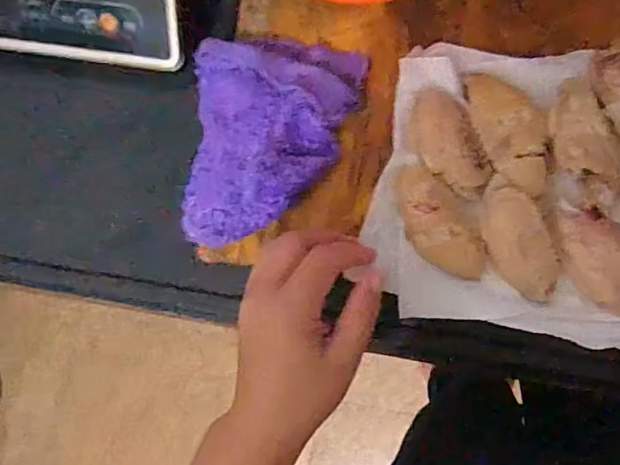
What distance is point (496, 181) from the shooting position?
332 mm

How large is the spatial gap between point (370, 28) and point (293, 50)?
5.5cm

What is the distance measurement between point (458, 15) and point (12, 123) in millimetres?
471

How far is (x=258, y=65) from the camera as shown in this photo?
377 millimetres

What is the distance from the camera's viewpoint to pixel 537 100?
330 millimetres

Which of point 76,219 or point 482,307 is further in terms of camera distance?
point 76,219

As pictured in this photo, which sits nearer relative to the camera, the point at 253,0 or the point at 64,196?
the point at 253,0

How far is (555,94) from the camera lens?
32.7 cm

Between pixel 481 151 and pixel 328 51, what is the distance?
123 mm

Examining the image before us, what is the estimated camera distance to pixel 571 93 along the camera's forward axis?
32.4 cm

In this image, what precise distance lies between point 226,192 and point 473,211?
16.3 cm

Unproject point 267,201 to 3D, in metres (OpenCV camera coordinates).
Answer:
(-0.027, -0.020, 0.366)

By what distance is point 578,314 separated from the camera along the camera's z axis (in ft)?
1.059

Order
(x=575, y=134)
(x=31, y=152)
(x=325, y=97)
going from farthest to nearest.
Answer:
(x=31, y=152)
(x=325, y=97)
(x=575, y=134)

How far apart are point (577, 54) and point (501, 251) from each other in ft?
0.433

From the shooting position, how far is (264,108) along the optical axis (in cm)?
37.3

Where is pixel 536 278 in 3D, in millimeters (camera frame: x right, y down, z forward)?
(136, 27, 320)

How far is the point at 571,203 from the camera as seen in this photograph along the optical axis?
1.051 ft

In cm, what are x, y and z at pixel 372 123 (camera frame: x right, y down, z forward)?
(4.2, -7.3, 37.1)

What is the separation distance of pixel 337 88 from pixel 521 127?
0.122 metres

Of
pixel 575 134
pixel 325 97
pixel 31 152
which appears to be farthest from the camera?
pixel 31 152

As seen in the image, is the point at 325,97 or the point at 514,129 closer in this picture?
the point at 514,129

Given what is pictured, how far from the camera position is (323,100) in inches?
14.41
